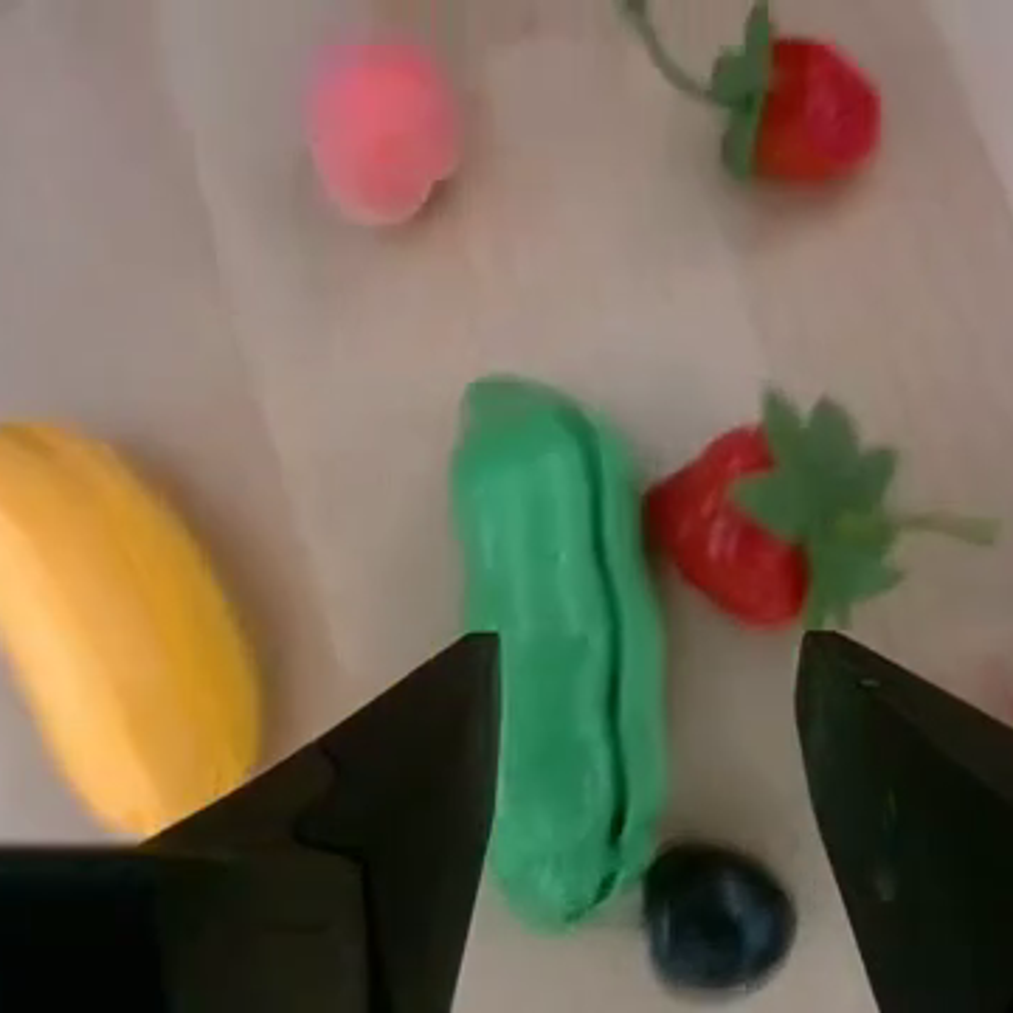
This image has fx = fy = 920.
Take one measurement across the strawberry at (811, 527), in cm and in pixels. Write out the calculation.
Actual span: about 3.5 cm
Endpoints: (740, 620), (872, 448)
Apparent span = sqrt((872 - 740)^2 + (620 - 448)^2) = 217 px
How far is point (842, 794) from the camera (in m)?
0.091
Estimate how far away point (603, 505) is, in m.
0.140
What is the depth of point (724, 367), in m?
0.161
